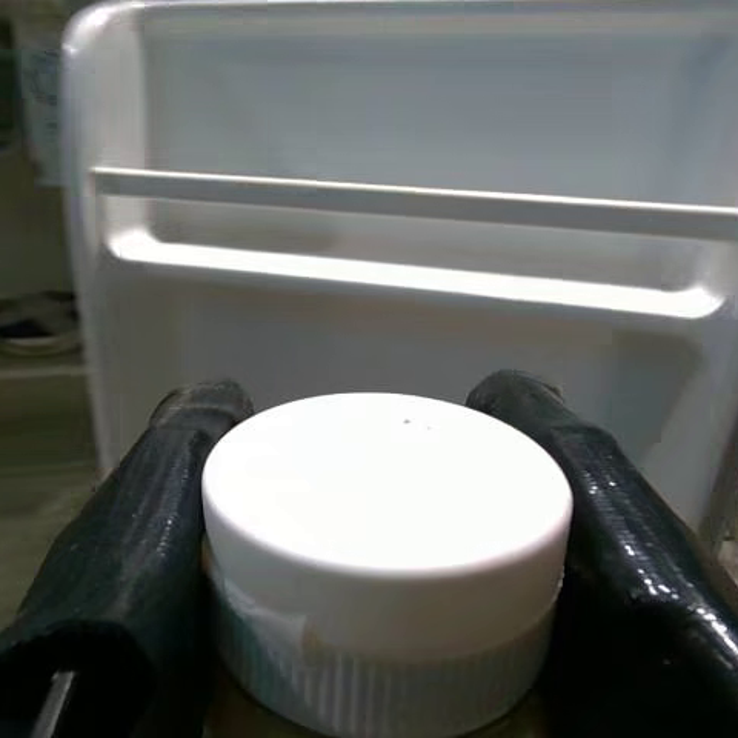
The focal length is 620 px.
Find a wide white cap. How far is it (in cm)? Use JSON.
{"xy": [388, 509], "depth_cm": 6.0}
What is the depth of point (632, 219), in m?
0.278
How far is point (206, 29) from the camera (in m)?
0.357
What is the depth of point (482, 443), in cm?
7.0
